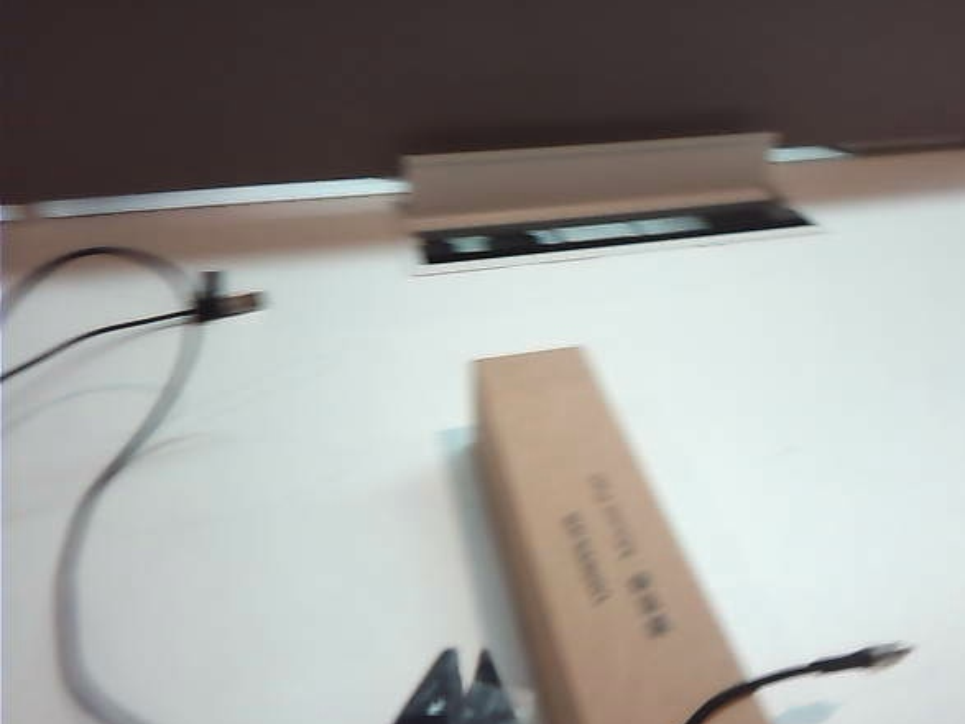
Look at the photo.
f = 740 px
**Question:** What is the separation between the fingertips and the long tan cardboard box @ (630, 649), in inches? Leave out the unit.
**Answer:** 8.0

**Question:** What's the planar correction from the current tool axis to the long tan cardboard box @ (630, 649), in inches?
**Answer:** right 1.7, down 5.8

